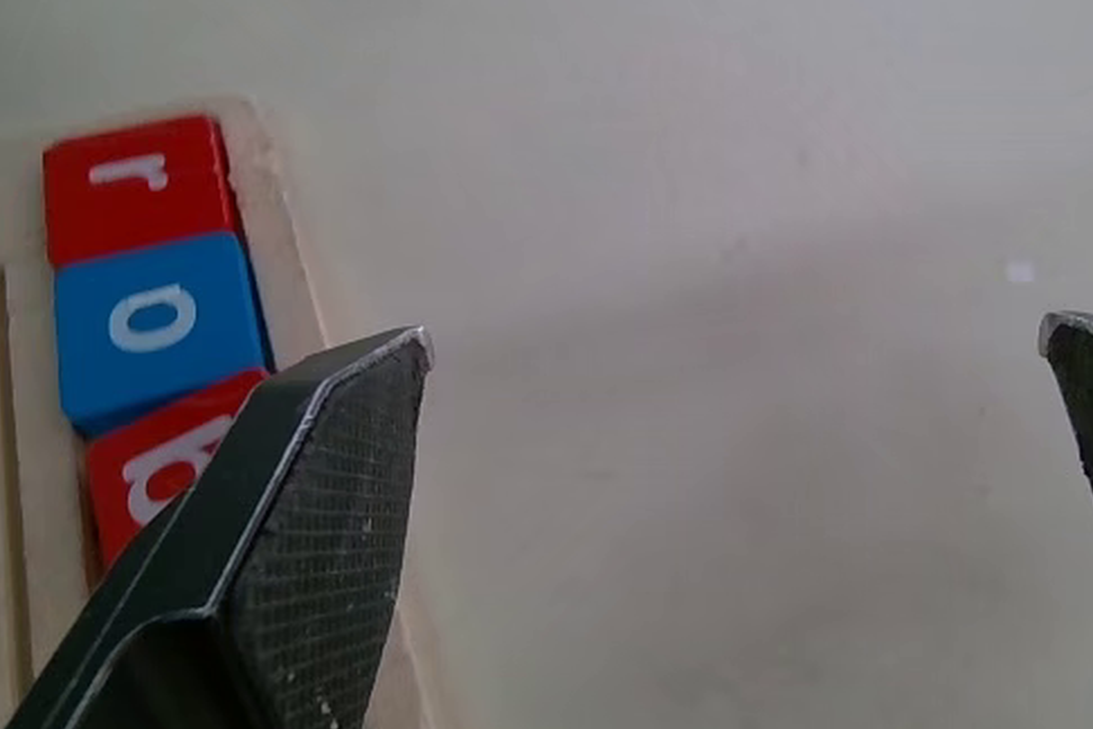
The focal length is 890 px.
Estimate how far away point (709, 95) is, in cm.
20.3
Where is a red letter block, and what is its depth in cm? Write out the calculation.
Position in the image: (147, 183)
Opposite edges: (45, 207), (226, 171)
Span in the image = √((226 - 45)² + (207 - 171)²) = 185 px
True span ≈ 3.2 cm
Distance from the camera = focal length × true span / span in the image = 890 × 3.2 / 185 = 15.4 cm
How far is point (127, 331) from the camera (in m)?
0.15
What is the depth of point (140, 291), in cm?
15.2
